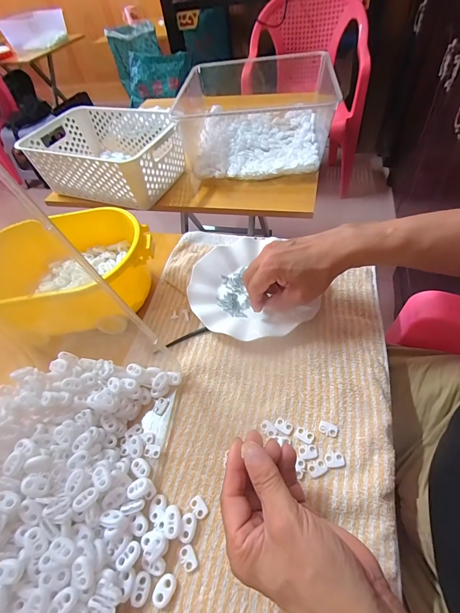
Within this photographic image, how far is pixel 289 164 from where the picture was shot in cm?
60.8

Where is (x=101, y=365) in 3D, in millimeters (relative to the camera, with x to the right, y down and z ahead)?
(-148, 68, 350)

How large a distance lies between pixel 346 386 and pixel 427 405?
0.383 ft

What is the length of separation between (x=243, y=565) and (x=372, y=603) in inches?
3.19

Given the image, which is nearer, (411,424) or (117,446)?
(117,446)

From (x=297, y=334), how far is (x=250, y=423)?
0.130m

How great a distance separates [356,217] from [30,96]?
6.212 ft

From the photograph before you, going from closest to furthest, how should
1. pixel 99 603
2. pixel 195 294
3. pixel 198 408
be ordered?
pixel 99 603
pixel 198 408
pixel 195 294

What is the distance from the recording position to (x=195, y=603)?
0.826 ft

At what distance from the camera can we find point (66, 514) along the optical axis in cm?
26.3

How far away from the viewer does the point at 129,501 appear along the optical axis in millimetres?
291

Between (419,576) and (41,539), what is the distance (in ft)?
1.152

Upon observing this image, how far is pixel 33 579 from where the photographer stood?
9.57 inches

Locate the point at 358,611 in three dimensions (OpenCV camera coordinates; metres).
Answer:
(0.074, 0.175, 0.174)

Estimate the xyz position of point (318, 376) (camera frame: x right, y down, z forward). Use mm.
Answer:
(104, 82, 357)

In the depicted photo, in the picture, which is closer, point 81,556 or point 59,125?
point 81,556

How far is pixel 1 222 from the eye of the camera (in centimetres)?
201.5

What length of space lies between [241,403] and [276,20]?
4.997 feet

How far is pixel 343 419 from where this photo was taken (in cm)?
32.5

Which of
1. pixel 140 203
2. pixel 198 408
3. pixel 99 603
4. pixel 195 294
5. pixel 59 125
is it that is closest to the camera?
pixel 99 603

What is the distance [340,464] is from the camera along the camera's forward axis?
299 mm

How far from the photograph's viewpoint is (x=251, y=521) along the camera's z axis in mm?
229

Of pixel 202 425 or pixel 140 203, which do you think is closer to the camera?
pixel 202 425
